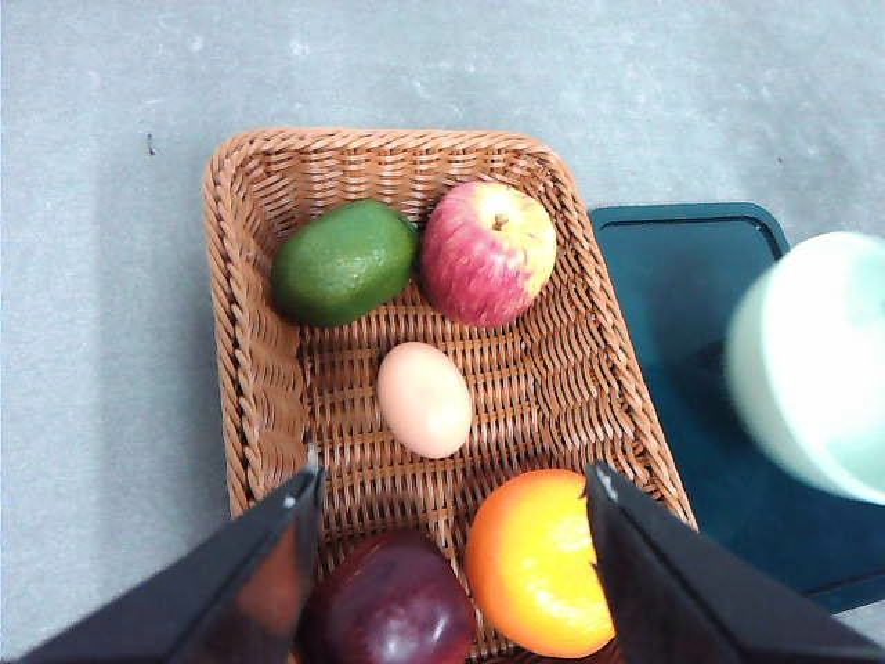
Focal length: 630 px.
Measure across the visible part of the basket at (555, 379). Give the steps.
Actual size ≈ 19.8 cm
Edges: (219, 367), (626, 333)
Size in the image = √((626 − 219)² + (367 − 333)²) = 408 px
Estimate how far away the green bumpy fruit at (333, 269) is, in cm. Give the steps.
Actual size ≈ 8.0 cm
Edges: (275, 305), (410, 223)
Size in the image = √((410 − 275)² + (305 − 223)²) = 158 px
Distance = focal length × actual size / size in the image = 630 × 8.0 / 158 = 31.9 cm
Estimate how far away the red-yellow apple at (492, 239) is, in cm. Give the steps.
Actual size ≈ 7.5 cm
Edges: (454, 318), (517, 191)
Size in the image = √((517 − 454)² + (318 − 191)²) = 142 px
Distance = focal length × actual size / size in the image = 630 × 7.5 / 142 = 33.3 cm
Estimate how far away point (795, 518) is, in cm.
37.5
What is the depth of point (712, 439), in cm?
38.4
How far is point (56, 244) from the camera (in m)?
0.337
